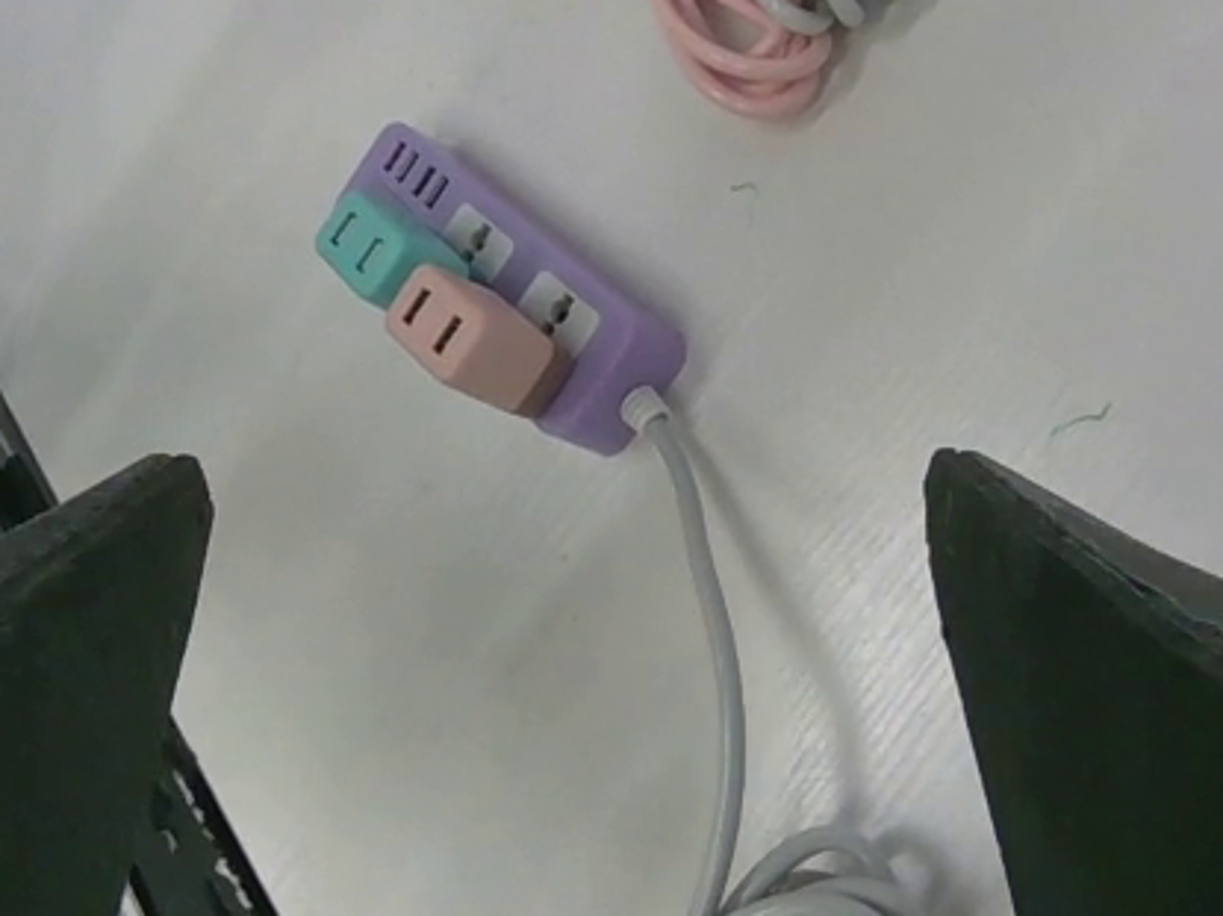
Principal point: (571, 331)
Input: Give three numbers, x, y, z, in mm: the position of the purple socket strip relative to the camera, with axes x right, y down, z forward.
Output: (17, 4, 398)
